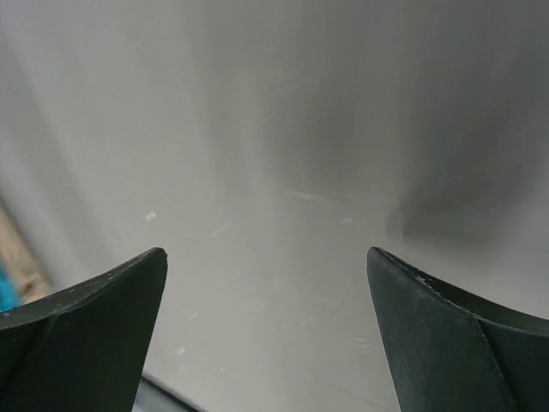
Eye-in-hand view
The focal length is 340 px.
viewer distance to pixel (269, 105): 16 centimetres
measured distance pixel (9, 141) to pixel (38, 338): 39 centimetres
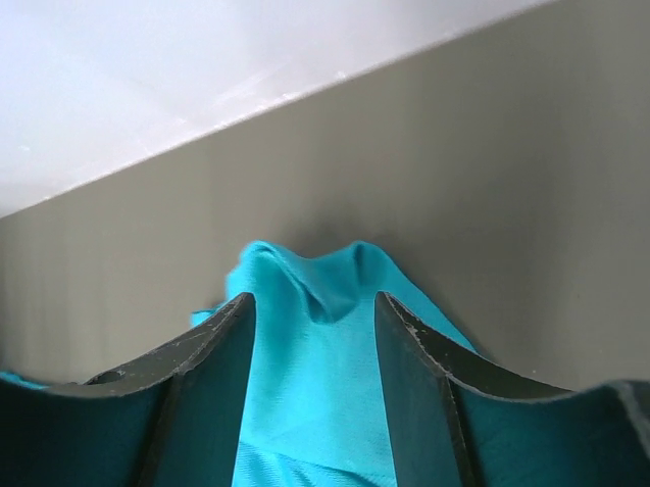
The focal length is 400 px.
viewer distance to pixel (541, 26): 14 centimetres
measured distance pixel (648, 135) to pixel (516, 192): 4 centimetres
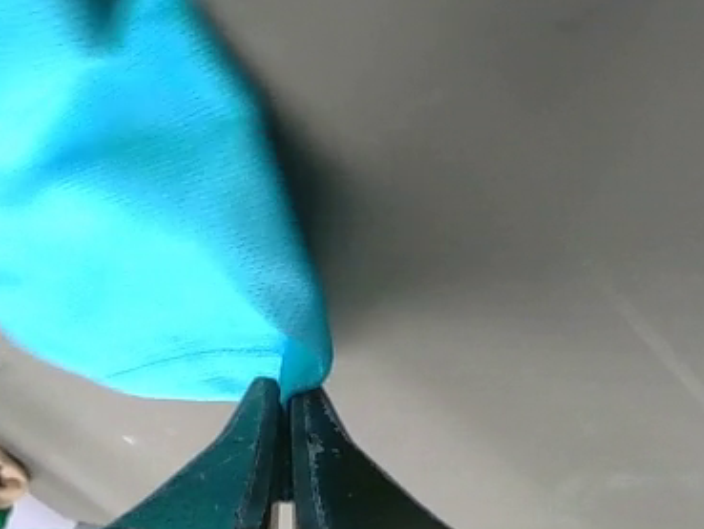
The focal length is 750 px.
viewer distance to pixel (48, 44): 12 centimetres
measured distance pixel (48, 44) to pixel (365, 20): 6 centimetres
